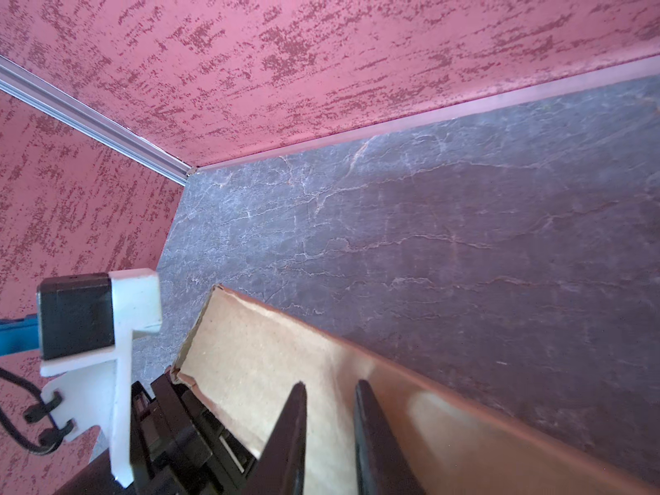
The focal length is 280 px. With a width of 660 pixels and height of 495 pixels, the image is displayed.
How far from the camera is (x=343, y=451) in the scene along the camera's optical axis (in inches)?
3.75

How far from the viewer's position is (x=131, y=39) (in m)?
0.315

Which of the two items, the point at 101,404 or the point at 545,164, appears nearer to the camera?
the point at 101,404

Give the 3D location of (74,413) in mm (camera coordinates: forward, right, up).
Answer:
(130, -121, -73)

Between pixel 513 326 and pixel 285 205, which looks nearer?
pixel 513 326

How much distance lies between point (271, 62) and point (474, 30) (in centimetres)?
20.4

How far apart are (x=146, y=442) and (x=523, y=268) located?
26.4cm

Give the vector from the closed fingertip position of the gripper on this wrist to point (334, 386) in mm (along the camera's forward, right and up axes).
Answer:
(8, 2, 1)

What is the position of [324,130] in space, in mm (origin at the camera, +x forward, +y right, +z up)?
(407, -9, 162)

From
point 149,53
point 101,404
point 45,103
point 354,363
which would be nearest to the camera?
point 354,363

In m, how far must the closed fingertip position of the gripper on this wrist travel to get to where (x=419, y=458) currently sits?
0.031

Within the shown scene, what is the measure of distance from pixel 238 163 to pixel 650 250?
0.507 m

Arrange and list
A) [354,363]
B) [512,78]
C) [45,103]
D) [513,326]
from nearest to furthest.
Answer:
[354,363] < [513,326] < [512,78] < [45,103]

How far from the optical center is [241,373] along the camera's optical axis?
0.131 m

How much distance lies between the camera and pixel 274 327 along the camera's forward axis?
0.129 metres

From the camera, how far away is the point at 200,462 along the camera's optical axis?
13.8 centimetres

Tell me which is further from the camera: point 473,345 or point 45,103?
point 45,103

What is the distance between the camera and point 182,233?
0.534 m

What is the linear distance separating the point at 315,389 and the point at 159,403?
0.356ft

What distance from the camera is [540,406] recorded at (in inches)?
7.46

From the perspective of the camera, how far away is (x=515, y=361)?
20.3 cm

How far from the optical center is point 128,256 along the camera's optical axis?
0.569m

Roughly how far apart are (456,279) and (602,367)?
0.100 m

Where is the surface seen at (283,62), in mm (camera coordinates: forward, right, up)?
(302, -52, 191)

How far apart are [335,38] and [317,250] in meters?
0.205

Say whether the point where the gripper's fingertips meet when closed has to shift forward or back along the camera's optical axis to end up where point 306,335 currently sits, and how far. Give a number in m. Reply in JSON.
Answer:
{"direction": "forward", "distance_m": 0.022}

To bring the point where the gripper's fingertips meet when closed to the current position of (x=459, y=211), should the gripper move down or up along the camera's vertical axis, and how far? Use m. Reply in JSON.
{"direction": "up", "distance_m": 0.080}
